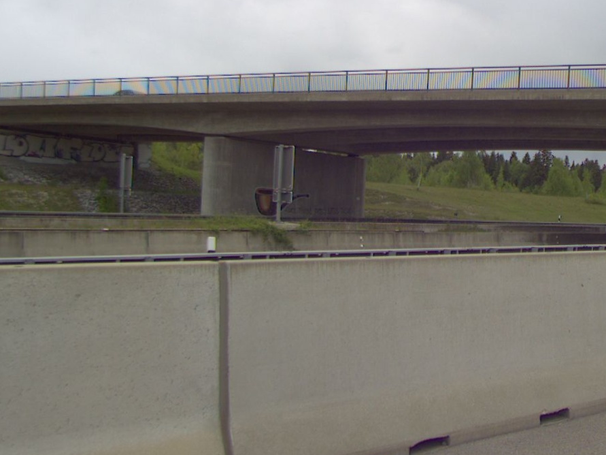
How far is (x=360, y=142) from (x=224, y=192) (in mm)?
9521

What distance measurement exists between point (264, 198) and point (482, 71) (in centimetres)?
1909

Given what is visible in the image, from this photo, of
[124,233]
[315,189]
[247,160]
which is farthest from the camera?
[315,189]

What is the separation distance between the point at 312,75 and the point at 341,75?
1965 millimetres

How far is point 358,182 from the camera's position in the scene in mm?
51506

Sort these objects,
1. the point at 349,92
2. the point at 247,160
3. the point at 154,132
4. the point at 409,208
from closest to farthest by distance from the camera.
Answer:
the point at 349,92 < the point at 247,160 < the point at 154,132 < the point at 409,208

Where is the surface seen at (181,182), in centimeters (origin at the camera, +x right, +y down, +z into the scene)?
(-1066, -392, 6403)

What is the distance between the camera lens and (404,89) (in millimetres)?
35569

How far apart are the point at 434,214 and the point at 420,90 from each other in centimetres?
2496

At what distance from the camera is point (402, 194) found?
228 feet

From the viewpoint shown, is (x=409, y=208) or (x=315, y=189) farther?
(x=409, y=208)

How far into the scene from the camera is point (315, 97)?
3870 centimetres

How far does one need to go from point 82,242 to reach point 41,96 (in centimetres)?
3399

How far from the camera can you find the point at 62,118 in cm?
5385

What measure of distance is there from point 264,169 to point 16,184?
1706 cm

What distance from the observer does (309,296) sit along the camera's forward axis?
4.00 meters

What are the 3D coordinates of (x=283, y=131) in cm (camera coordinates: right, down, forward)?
(-110, -583, 4311)

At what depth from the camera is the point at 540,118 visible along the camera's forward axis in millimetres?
33311

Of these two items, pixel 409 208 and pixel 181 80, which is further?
pixel 409 208

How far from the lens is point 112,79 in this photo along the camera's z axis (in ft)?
158

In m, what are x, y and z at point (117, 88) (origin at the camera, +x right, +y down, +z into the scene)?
(-12.04, -8.89, 47.80)

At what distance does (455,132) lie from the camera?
4138cm

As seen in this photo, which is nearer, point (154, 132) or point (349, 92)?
point (349, 92)
